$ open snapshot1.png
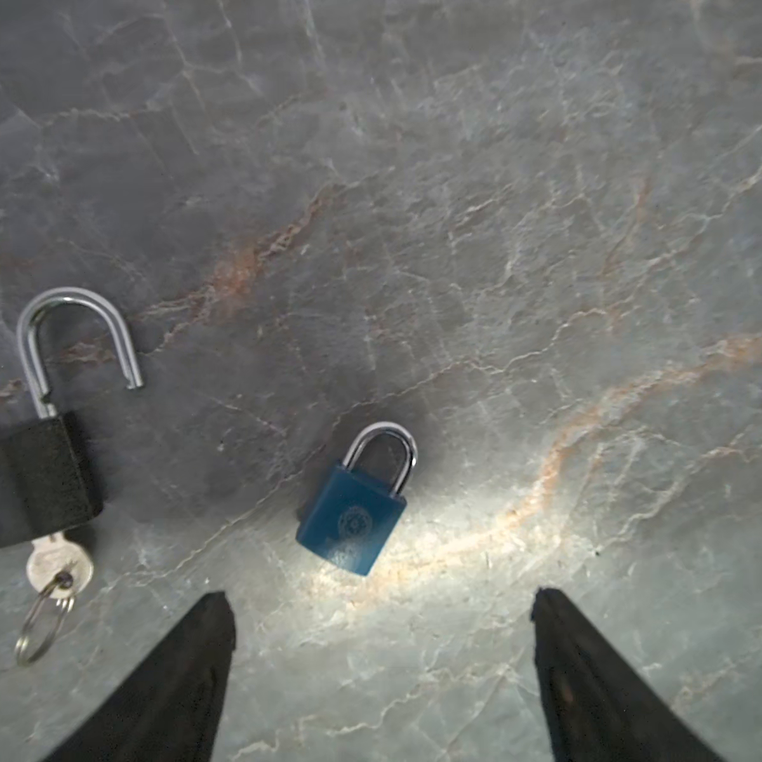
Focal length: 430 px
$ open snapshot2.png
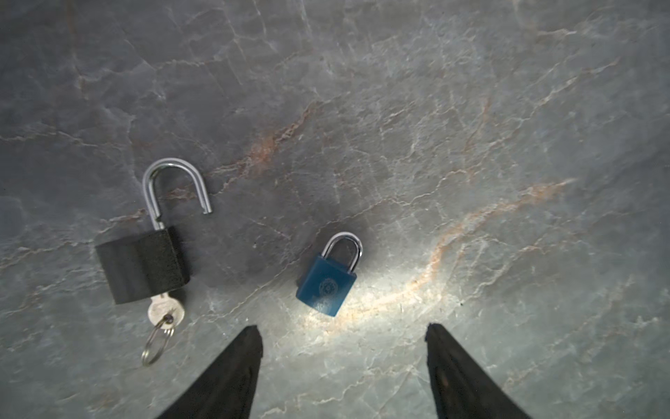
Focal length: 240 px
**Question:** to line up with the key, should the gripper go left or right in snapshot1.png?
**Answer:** left

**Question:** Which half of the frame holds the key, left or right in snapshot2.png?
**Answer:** left

